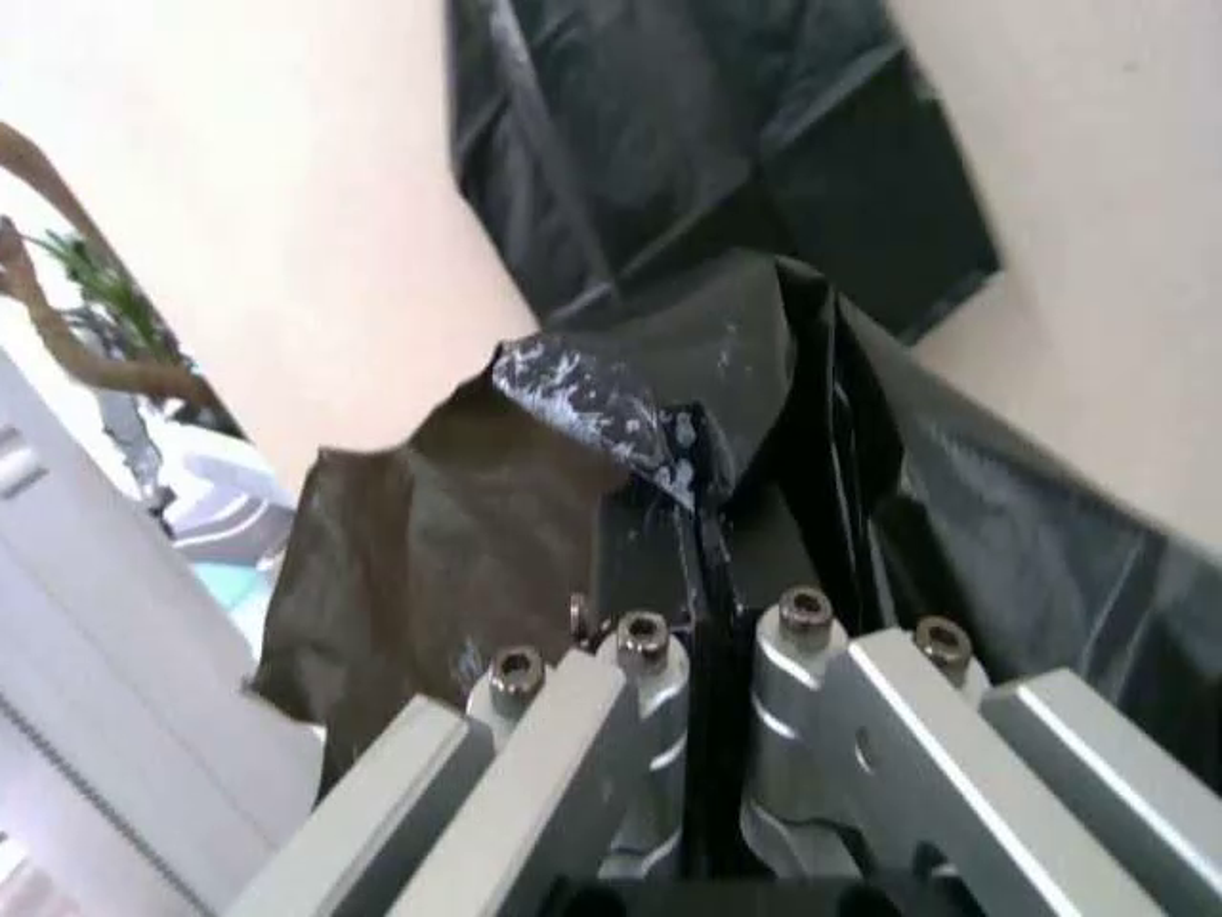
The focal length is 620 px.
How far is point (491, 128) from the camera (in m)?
0.431
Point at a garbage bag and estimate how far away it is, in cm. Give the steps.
Location: (634, 138)
Opposite edges: (455, 169), (963, 169)
Span in pixels = 963 - 455 = 508 px
Actual span: about 33.3 cm
Depth = focal length * actual span / span in pixels = 620 * 33.3 / 508 = 40.6 cm
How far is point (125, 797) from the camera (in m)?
1.050
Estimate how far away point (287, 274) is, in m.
0.581
